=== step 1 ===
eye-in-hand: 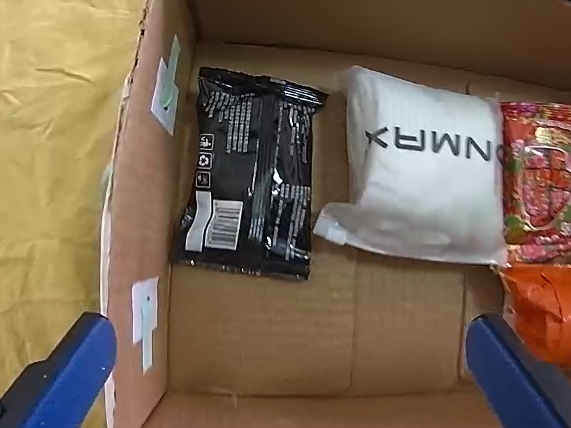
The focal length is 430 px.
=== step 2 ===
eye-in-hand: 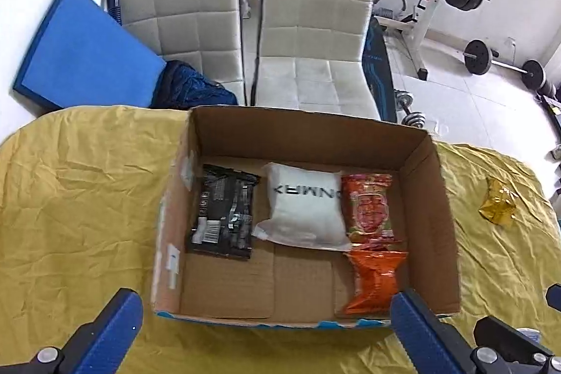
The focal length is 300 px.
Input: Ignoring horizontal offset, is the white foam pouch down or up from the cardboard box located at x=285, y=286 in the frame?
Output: up
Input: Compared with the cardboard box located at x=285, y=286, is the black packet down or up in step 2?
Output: up
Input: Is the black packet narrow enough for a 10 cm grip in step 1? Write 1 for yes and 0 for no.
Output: 1
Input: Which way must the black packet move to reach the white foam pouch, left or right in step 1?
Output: right
